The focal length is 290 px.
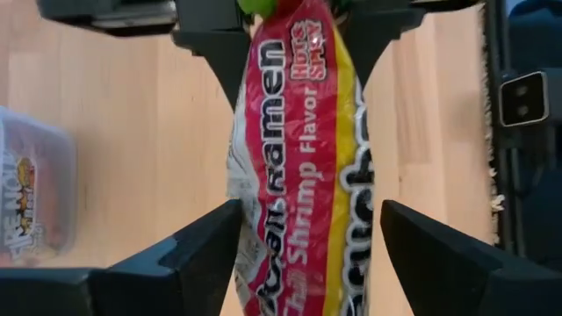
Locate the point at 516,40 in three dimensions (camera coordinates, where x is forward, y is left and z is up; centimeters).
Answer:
(29.7, -24.7, 12.7)

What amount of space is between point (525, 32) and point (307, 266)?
14.44 inches

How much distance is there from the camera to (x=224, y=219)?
0.086 meters

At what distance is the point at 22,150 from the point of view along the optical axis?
0.668 feet

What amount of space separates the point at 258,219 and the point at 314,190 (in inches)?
0.88

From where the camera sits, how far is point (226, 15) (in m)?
0.105

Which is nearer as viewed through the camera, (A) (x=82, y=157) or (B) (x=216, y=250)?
(B) (x=216, y=250)

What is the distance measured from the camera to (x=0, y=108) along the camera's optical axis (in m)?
0.205

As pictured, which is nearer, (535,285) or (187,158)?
(535,285)

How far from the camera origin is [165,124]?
27.8cm

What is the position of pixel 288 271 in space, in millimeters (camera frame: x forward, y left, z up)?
(93, -2, -36)

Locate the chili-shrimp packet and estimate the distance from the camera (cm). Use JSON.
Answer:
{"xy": [303, 158], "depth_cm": 9.2}

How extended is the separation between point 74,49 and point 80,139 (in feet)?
0.295

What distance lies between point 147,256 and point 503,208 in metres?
0.341

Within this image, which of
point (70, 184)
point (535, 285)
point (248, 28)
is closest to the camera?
point (535, 285)

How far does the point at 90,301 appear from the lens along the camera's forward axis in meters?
0.036

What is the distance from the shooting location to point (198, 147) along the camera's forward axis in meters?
0.278

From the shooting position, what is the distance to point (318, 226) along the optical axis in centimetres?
9.0
